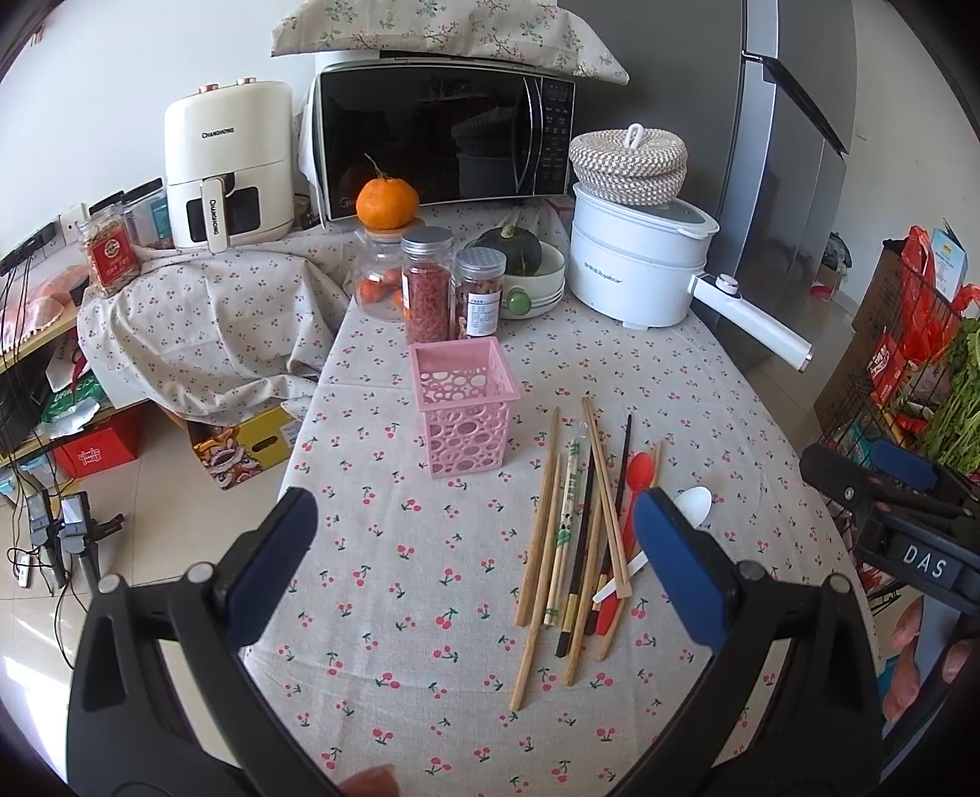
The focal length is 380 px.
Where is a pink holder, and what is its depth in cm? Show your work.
Location: (464, 380)
Edge pixels: (458, 340), (479, 470)
Size in pixels = sqrt((479 - 458)**2 + (470 - 340)**2) = 132 px
Actual size ~ 11.7 cm
Distance = focal length * actual size / size in pixels = 380 * 11.7 / 132 = 33.7 cm
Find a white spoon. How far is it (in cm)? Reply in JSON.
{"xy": [692, 502], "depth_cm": 29.9}
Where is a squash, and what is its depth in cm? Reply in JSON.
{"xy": [386, 203], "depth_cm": 42.1}
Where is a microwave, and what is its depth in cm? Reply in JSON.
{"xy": [460, 128], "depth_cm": 50.0}
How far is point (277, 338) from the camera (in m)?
0.58
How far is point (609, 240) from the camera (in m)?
0.46
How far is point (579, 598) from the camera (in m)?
0.25
